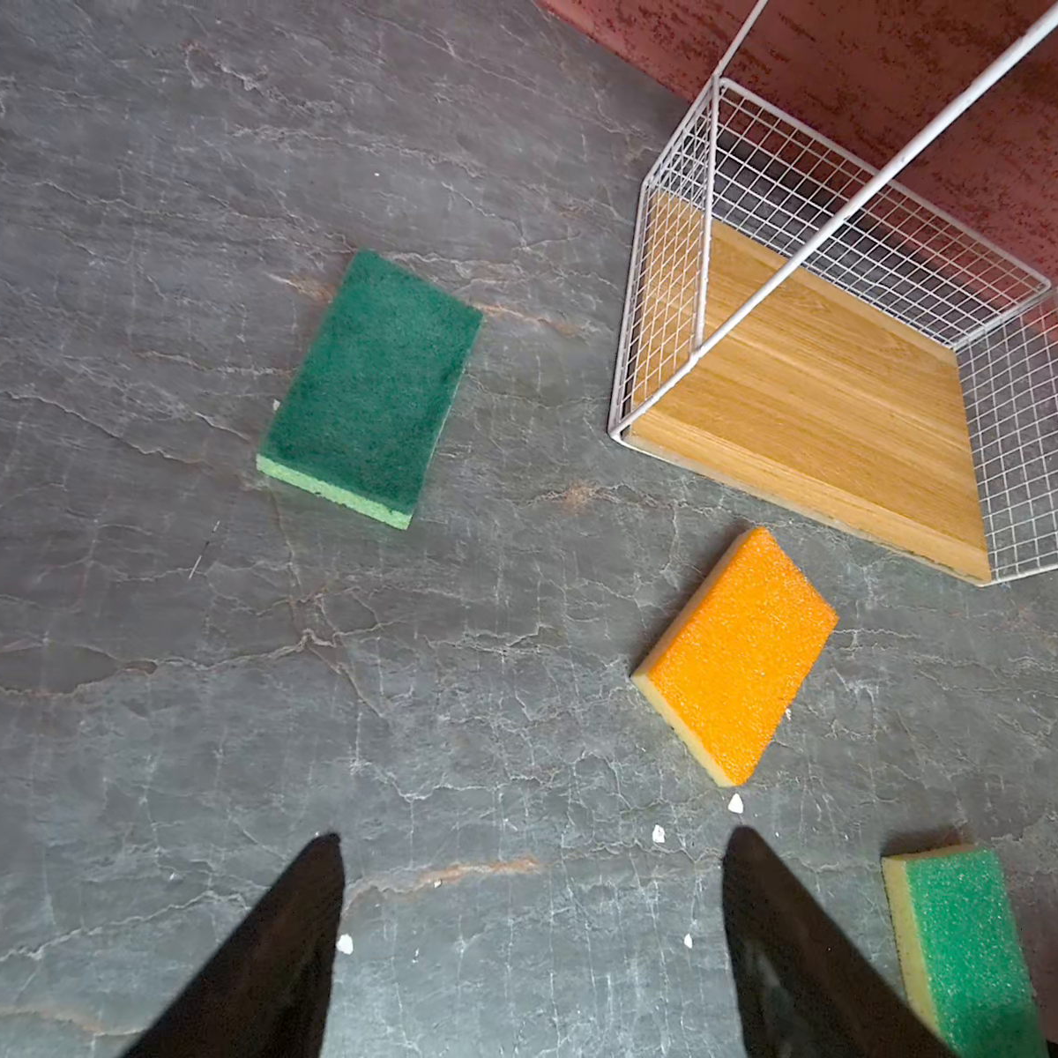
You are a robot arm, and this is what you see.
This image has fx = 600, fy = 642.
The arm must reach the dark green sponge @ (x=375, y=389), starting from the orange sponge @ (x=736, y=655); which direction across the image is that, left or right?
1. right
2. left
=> 2
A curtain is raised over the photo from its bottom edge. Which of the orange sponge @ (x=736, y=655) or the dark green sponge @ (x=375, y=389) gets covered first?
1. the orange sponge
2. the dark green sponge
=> 1
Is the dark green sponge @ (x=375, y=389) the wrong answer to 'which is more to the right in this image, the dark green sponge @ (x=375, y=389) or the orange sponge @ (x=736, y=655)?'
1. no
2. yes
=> 2
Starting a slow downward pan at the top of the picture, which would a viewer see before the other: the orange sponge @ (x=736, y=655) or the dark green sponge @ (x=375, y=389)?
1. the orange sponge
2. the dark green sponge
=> 2
